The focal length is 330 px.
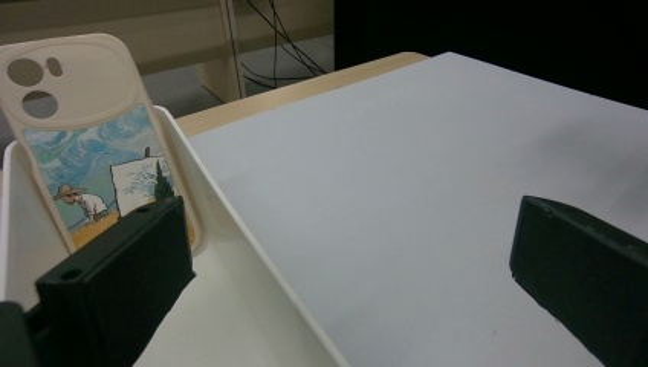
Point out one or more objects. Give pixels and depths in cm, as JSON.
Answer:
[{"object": "phone case", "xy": [92, 144], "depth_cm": 22.2}, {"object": "bin", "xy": [252, 253], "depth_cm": 14.6}]

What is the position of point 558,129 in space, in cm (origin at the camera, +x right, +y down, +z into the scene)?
(30.4, -6.9, 42.2)

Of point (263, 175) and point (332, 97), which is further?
point (332, 97)

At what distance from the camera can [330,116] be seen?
0.442 metres

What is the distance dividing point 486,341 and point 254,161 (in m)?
0.265

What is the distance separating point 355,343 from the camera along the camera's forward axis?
0.673ft

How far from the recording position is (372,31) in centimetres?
143.4

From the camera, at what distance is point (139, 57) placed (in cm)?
141.9

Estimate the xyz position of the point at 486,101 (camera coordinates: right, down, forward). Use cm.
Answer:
(24.2, -12.0, 48.4)

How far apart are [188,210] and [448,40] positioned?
118.7 cm

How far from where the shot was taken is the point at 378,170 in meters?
0.351

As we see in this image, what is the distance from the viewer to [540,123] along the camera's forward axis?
43.4 cm

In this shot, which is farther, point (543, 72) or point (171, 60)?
point (171, 60)

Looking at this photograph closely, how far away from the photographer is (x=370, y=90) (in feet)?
1.664

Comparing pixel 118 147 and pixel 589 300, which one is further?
pixel 118 147

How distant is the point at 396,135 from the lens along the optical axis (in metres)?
0.409

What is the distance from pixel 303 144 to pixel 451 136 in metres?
0.184

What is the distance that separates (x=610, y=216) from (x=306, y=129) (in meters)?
0.322
